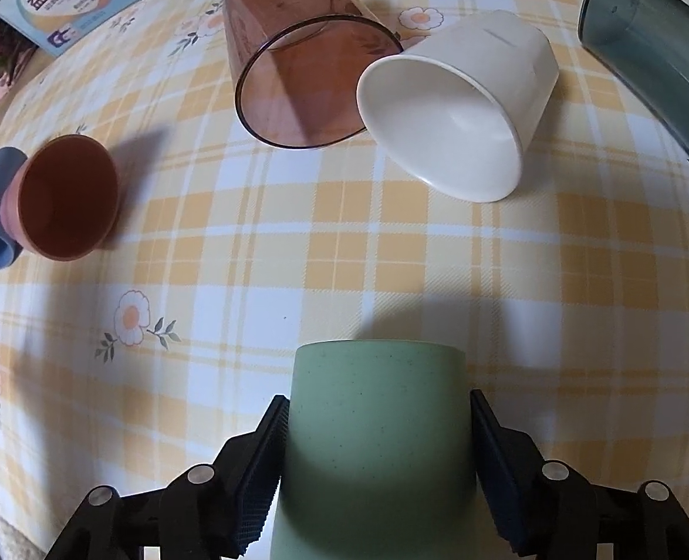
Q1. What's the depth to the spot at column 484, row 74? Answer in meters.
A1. 0.088 m

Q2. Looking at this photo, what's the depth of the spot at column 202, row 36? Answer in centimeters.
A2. 21.6 cm

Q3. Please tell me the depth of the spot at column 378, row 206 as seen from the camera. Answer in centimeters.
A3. 14.9 cm

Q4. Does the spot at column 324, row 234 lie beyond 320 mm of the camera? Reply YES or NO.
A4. NO

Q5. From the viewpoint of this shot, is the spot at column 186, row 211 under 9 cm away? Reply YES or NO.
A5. NO

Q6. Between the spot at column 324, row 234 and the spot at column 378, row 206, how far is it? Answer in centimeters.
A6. 2.5 cm

